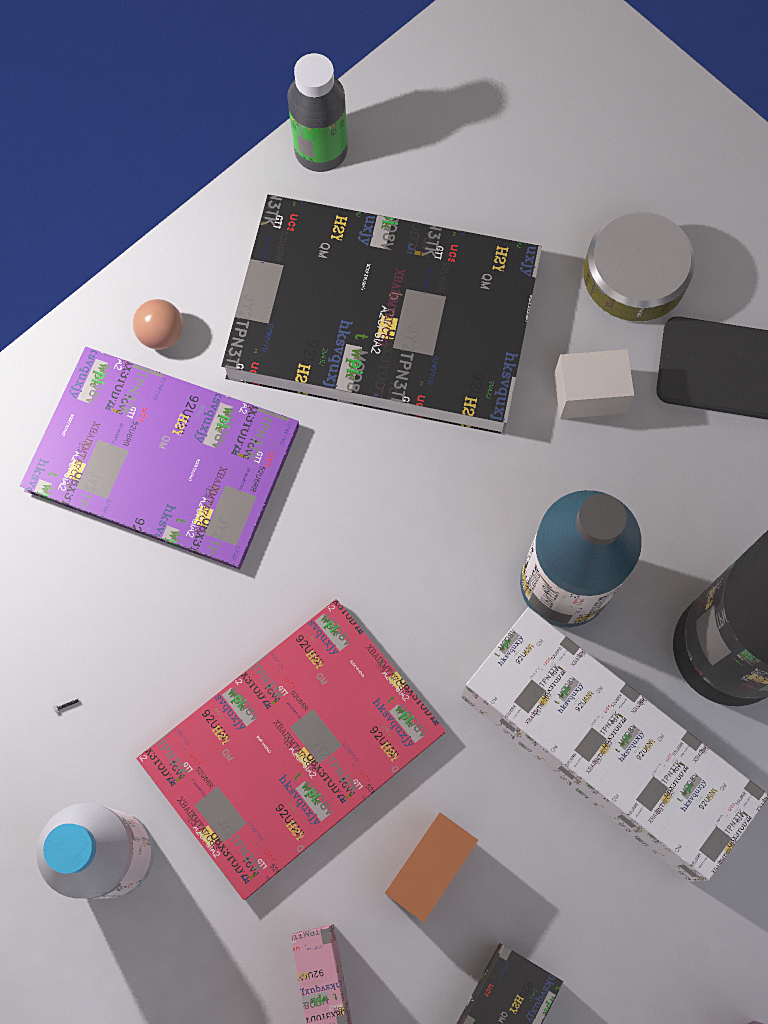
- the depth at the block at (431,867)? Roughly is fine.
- The camera is 0.88 metres from the block at (431,867).
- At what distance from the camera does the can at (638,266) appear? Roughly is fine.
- 1.02 metres.
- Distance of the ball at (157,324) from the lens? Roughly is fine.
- 1.01 metres or so.
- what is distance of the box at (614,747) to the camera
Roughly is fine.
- Around 0.89 metres.
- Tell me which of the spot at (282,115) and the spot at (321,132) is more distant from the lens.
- The spot at (282,115) is further.
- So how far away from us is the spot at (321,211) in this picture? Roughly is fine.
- 1.05 metres.
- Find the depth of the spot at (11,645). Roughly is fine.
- About 0.97 metres.
